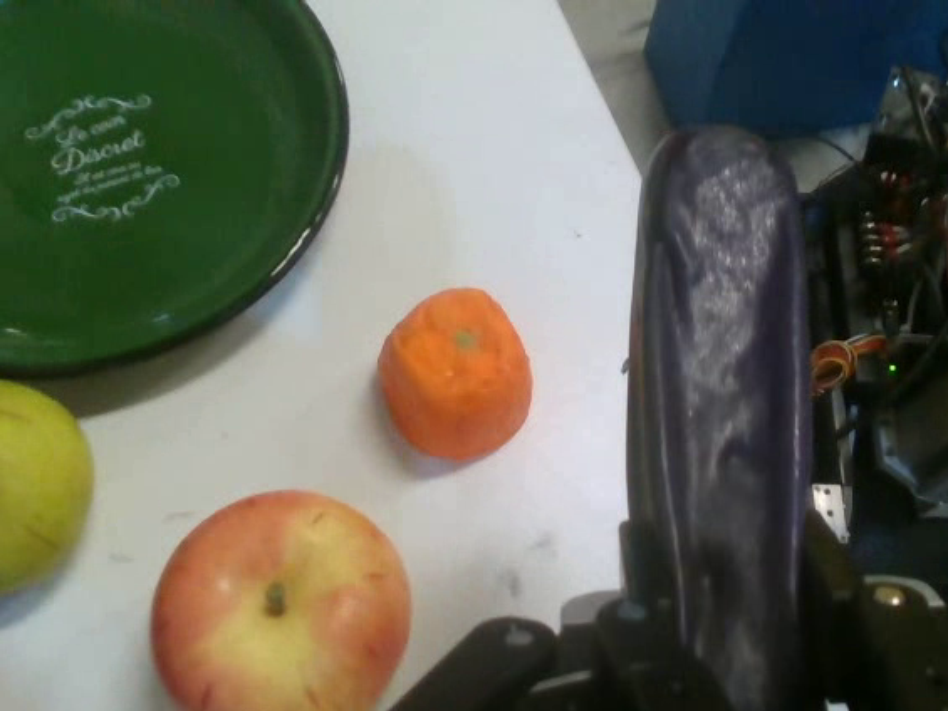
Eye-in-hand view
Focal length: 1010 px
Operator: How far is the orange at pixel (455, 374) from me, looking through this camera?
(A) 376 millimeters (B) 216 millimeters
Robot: A
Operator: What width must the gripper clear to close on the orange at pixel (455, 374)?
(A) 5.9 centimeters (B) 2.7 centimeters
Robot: A
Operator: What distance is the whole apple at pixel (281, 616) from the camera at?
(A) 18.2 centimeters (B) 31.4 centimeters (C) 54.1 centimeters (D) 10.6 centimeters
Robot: B
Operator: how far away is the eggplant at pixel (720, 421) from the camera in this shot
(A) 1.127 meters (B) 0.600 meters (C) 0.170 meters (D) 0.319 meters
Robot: C
